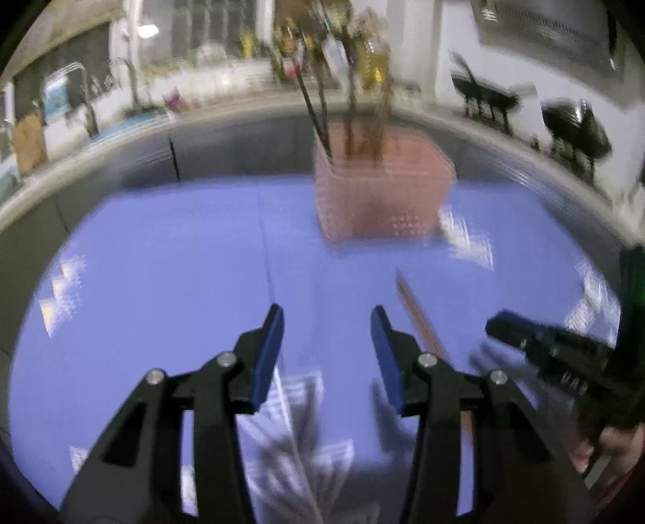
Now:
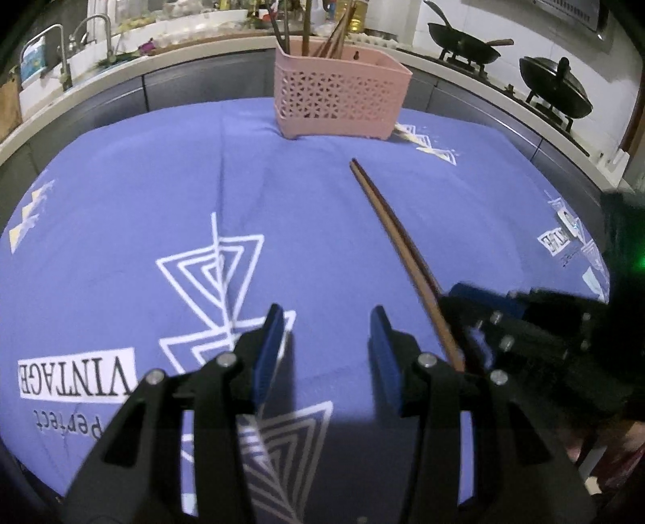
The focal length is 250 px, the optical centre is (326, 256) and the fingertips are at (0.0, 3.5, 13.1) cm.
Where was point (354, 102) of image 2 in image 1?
[396, 209]
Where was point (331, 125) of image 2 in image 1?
[374, 232]
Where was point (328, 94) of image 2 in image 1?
[371, 204]
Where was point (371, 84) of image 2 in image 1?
[413, 190]
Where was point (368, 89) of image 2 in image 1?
[409, 195]
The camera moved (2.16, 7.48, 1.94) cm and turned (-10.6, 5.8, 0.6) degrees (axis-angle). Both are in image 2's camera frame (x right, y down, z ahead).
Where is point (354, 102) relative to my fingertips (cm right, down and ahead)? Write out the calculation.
In image 1: (396, 209)
Lens distortion: too large to triangulate
Depth ≈ 25.7 cm
Right of the camera ≈ 3.3 cm
Down from the camera ≈ -18.4 cm
Offset = (right, down, depth) − fingertips = (3.3, -18.4, 25.7) − (0.0, 3.5, 13.1) = (3.3, -21.9, 12.6) cm
Between the fingers? no
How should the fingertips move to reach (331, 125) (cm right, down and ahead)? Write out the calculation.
In image 1: (374, 232)
Lens distortion: too large to triangulate
Depth ≈ 27.6 cm
Right of the camera ≈ 0.6 cm
Down from the camera ≈ -16.0 cm
Offset = (right, down, depth) − fingertips = (0.6, -16.0, 27.6) − (0.0, 3.5, 13.1) = (0.6, -19.5, 14.5) cm
Between the fingers? no
